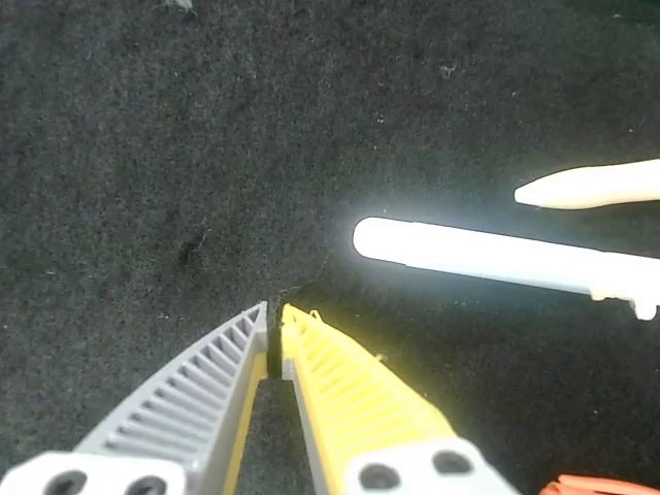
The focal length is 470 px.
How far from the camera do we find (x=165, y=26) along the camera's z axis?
0.154 m

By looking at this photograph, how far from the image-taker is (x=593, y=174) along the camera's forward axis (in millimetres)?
137

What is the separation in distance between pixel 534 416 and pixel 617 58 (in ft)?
0.362

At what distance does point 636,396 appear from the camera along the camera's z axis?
133 mm

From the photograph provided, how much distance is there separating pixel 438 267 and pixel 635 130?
2.84 inches

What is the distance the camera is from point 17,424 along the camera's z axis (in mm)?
149

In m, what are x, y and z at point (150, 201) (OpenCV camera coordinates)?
(-0.054, -0.013, 0.151)

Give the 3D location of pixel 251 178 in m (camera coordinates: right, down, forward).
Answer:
(-0.021, -0.020, 0.148)

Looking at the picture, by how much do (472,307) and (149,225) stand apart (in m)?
0.104

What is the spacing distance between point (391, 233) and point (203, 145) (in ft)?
0.212

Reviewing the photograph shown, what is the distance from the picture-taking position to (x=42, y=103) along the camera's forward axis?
0.501ft

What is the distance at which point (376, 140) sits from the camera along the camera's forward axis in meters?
0.143

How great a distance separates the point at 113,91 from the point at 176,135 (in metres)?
0.025

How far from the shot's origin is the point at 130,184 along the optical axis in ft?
0.492

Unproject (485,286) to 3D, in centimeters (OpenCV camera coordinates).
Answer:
(5.0, 1.3, 14.1)

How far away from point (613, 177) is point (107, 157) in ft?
0.502

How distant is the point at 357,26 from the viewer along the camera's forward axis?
5.75 inches

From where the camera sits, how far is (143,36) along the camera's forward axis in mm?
151
